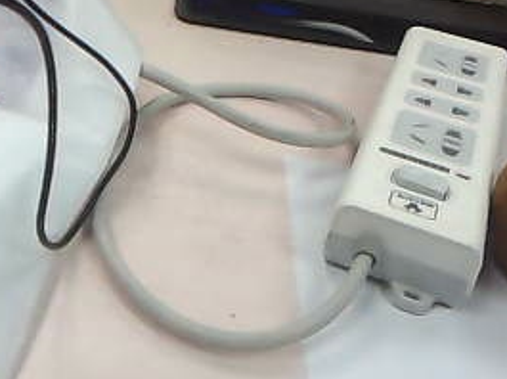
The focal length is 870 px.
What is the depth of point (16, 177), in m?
0.330
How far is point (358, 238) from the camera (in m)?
0.339
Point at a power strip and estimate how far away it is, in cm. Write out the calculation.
Position in the image: (423, 161)
Endpoints: (362, 142), (492, 183)
Apparent size = sqrt((492 - 362)^2 + (183 - 142)^2) = 136 px
True size ≈ 5.4 cm
Depth = focal length * true size / apparent size = 870 * 5.4 / 136 = 34.5 cm
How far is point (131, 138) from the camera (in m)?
0.378
